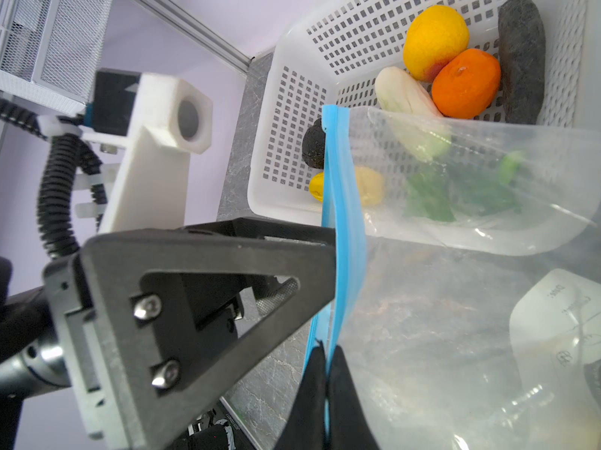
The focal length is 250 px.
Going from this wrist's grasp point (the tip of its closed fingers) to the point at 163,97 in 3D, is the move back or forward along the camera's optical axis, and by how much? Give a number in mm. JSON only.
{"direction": "forward", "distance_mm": 20}

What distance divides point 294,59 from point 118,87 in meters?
0.333

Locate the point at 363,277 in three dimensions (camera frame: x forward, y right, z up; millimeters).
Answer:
(98, 25, -19)

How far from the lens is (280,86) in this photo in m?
0.388

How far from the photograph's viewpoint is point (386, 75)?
282 mm

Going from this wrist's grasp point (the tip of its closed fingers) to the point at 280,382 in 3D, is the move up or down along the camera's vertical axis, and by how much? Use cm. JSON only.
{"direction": "down", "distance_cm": 18.7}

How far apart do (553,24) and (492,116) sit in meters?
0.075

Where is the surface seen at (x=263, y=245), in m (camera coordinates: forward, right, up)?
(0.089, -0.012, -0.006)

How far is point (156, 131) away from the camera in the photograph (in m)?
0.115

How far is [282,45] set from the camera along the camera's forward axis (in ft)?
1.239

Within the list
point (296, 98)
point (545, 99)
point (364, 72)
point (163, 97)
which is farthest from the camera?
point (296, 98)

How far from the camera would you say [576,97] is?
12.8 cm

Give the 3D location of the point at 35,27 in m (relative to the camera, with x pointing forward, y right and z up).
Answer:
(0.467, -0.447, 0.316)

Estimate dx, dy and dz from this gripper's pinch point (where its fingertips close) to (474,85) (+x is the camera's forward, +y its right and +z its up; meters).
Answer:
(0.121, 0.153, 0.169)

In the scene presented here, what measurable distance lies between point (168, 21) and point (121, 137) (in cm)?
67.1

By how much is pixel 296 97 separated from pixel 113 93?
0.326 metres

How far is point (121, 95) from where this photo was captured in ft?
0.387

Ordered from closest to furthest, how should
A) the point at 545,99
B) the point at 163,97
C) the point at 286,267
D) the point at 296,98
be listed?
the point at 286,267 < the point at 163,97 < the point at 545,99 < the point at 296,98

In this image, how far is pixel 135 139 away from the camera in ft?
0.367

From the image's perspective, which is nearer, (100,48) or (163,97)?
(163,97)

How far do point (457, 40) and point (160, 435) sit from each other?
34.1 centimetres

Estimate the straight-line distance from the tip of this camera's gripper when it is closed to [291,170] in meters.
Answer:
0.333

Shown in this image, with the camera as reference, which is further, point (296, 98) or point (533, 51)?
point (296, 98)

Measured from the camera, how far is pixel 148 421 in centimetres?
8.3

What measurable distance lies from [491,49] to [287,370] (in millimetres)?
475

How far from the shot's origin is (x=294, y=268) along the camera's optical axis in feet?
0.284

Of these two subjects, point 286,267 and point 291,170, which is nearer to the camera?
point 286,267
